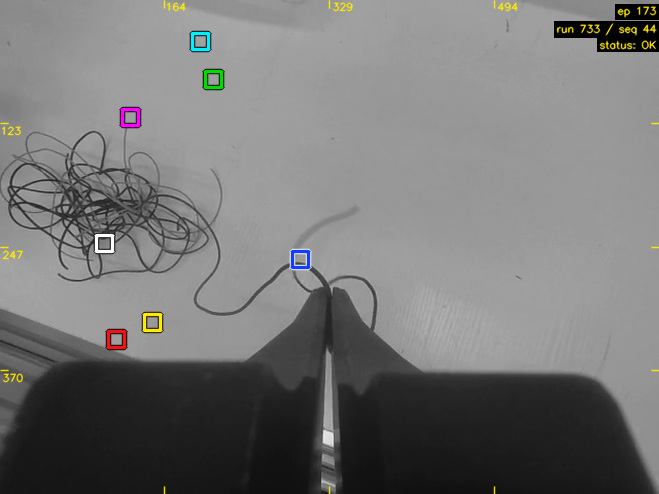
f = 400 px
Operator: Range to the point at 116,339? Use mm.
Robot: about 391 millimetres
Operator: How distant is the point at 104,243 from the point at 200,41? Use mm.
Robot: about 234 millimetres
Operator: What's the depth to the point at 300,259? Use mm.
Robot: about 385 millimetres
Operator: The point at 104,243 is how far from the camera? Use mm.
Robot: about 404 millimetres
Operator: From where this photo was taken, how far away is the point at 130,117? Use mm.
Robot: about 418 millimetres
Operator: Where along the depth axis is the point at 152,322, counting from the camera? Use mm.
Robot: about 390 millimetres
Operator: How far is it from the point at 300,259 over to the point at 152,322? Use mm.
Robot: about 158 millimetres
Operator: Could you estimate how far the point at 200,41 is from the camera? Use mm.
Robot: about 422 millimetres
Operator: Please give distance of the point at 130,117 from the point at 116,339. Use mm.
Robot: about 229 millimetres
